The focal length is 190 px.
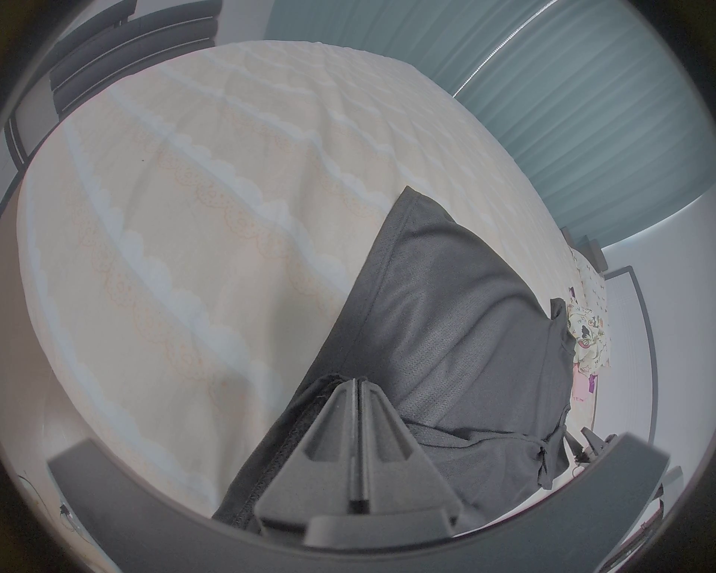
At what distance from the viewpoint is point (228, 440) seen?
70 millimetres

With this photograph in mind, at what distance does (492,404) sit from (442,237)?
0.531 feet

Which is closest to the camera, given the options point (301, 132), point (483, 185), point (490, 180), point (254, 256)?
point (254, 256)

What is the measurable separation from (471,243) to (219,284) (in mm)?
212

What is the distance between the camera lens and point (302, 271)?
0.368 ft

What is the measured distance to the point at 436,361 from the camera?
0.124 m

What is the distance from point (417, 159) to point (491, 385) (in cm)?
26.3

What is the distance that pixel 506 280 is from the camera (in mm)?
195

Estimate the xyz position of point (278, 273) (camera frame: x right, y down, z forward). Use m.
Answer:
(-0.044, -0.008, 0.105)

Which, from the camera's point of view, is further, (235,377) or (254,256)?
(254,256)

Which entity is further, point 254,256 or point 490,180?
point 490,180

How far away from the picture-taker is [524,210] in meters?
0.410

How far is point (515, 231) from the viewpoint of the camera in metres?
0.303

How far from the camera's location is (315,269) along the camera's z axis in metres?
0.116

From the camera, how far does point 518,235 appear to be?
305mm

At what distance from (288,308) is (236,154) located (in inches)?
4.83

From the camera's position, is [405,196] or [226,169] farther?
[405,196]

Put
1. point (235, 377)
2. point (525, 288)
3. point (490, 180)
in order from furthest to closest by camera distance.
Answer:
point (490, 180), point (525, 288), point (235, 377)

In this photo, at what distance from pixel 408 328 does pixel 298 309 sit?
2.82 inches

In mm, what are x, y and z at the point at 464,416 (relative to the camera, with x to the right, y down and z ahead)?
(84, 100, 121)

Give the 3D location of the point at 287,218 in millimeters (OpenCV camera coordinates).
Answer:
(-44, -44, 116)

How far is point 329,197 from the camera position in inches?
5.36

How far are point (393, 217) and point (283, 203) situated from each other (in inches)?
3.37
